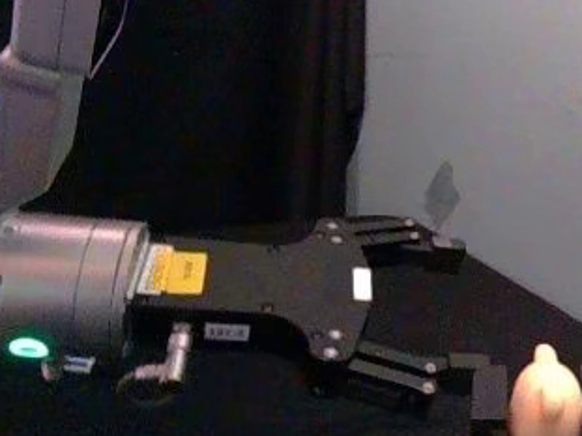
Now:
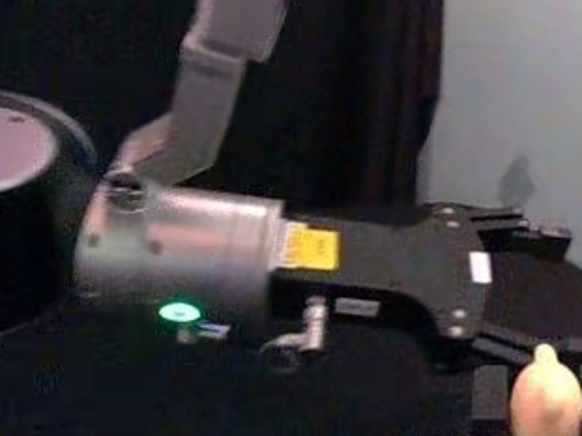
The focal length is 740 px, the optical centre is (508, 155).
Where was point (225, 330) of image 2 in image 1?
[91, 363]
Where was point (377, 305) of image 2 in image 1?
[247, 330]
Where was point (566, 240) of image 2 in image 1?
[459, 251]
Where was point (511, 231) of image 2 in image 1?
[400, 244]
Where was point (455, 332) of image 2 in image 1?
[329, 354]
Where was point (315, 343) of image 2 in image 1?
[175, 373]
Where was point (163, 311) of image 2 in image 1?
[12, 347]
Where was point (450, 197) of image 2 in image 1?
[376, 209]
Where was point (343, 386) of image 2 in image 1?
[245, 411]
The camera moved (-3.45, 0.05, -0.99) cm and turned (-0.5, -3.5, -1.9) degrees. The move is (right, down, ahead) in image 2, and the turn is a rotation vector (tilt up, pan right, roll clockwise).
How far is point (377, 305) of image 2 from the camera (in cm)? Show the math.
Match in image 1: (247, 330)
Lens distortion: small
Corrected for the turn = (247, 330) rotated by (0.5, 3.5, 1.9) degrees = (292, 312)
Shift in x = 292 - 377 = -85 px
Pixels from centre = 292 - 508 = -216 px
Depth = (focal length * move right - pixels from centre * move ahead) / shift = (740 * (-3.45) - (-216) * (-0.99)) / (-85) = (-2553 - 213.84) / (-85) = -2766.84 / (-85) = 32.6 cm
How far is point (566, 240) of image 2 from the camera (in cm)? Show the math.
Match in image 1: (459, 251)
Lens distortion: small
Corrected for the turn = (459, 251) rotated by (0.5, 3.5, 1.9) degrees = (501, 243)
Shift in x = 501 - 566 = -65 px
Pixels from centre = 501 - 508 = -7 px
Depth = (focal length * move right - pixels from centre * move ahead) / shift = (740 * (-3.45) - (-7) * (-0.99)) / (-65) = (-2553 - 6.93) / (-65) = -2559.93 / (-65) = 39.4 cm
